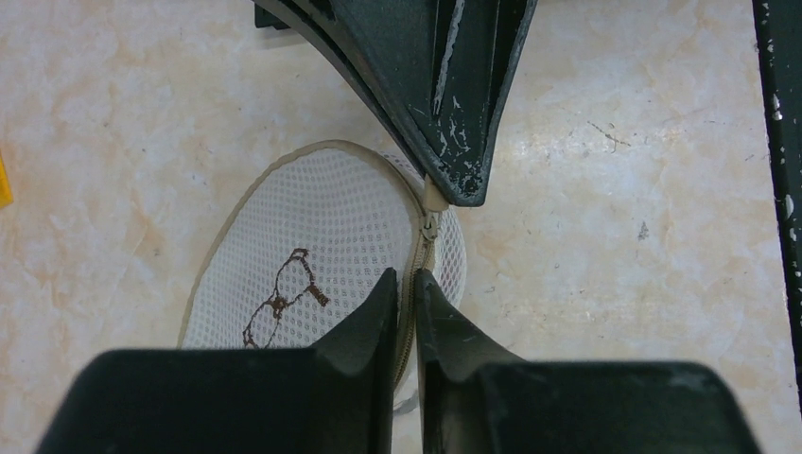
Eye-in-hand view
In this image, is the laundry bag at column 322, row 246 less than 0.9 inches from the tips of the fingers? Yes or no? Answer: no
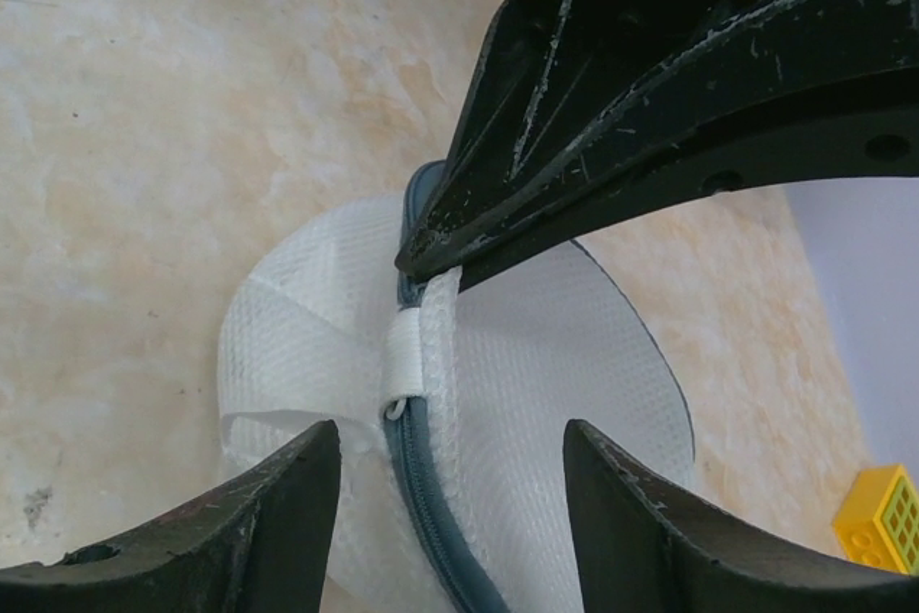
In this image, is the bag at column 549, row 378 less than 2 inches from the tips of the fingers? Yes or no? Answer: no
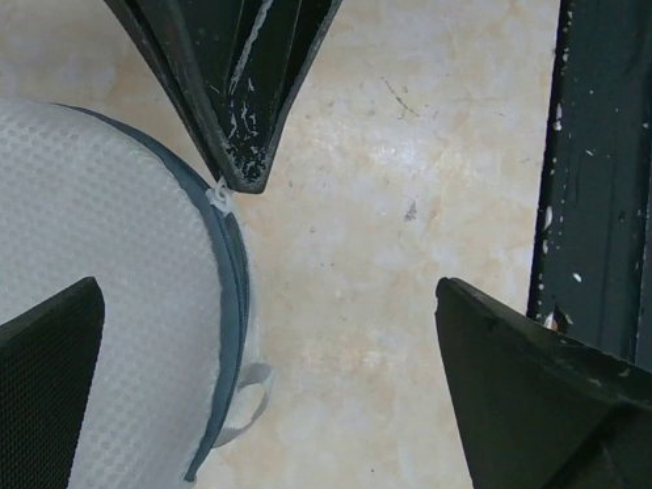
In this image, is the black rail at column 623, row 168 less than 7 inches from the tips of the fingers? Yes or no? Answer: no
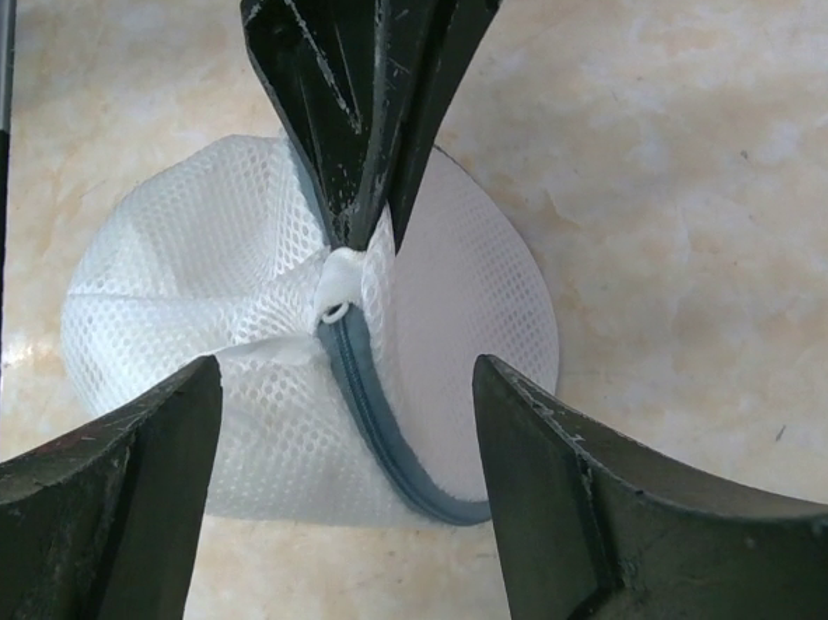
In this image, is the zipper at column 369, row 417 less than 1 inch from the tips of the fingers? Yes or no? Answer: yes
